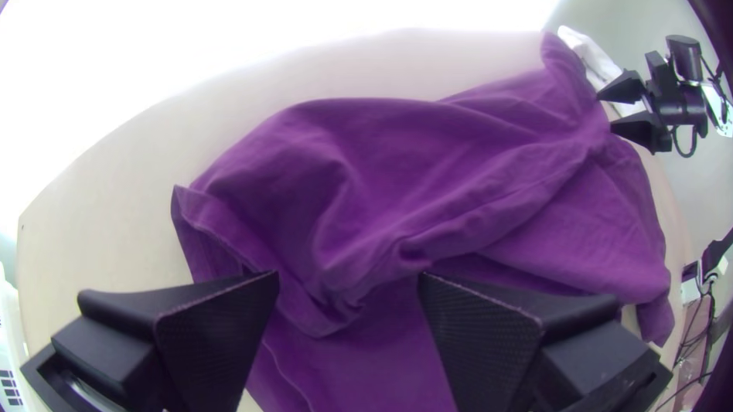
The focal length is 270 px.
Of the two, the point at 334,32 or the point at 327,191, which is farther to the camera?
the point at 334,32

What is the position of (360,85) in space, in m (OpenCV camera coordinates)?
(-0.004, -0.107, 0.221)

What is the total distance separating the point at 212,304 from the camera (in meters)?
0.06

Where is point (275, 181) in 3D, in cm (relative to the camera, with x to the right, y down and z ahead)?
(-4.4, -1.2, 12.5)

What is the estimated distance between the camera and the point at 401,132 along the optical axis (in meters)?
0.16

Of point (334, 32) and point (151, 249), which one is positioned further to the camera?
point (334, 32)

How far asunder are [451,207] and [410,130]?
0.05m

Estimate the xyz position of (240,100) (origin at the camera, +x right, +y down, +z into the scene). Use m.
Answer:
(-0.106, -0.091, 0.197)

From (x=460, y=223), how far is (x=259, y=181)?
104 mm

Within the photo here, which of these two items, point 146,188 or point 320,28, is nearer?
point 146,188

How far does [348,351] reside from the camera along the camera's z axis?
0.13 m

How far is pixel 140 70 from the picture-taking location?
21.7 centimetres

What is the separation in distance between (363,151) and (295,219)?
5.3 cm

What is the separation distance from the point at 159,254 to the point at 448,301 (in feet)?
0.57

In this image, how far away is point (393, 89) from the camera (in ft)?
0.74

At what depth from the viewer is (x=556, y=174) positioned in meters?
0.17

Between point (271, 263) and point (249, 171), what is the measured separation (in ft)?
0.16

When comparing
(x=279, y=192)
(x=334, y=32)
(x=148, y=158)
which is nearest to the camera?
(x=279, y=192)

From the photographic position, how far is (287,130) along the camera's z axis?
0.440 ft

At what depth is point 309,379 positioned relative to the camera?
12.0 centimetres

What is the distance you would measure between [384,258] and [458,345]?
5.0 centimetres

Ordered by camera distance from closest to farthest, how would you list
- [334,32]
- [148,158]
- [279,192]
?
[279,192] → [148,158] → [334,32]

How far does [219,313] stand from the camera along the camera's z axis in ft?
0.20
